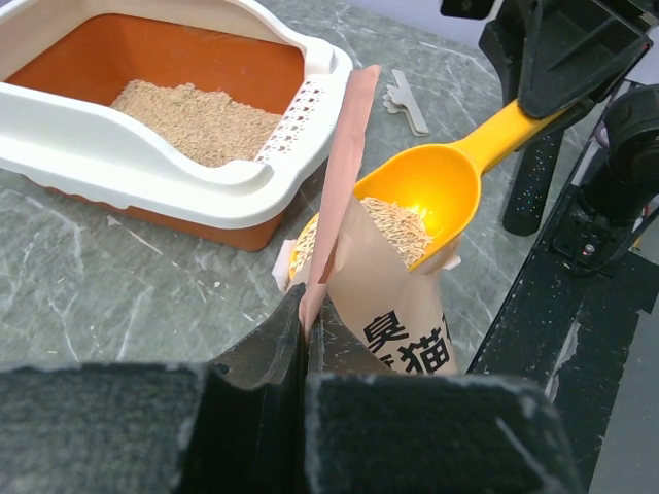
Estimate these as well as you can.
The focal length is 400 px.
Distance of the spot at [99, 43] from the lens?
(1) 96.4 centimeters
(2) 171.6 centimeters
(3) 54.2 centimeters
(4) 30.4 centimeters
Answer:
3
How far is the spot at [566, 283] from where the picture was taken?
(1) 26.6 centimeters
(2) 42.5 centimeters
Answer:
2
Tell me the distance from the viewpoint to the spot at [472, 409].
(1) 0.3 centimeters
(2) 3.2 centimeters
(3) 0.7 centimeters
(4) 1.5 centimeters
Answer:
2
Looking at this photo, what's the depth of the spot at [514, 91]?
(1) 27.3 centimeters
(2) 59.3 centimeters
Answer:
1
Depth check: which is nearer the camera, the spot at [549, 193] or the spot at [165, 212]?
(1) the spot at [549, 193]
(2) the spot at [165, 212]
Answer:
2
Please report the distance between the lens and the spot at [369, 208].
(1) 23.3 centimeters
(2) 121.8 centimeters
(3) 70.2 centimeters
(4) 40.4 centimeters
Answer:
1
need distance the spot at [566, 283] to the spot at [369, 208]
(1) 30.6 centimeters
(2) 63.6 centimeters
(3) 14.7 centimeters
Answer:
1
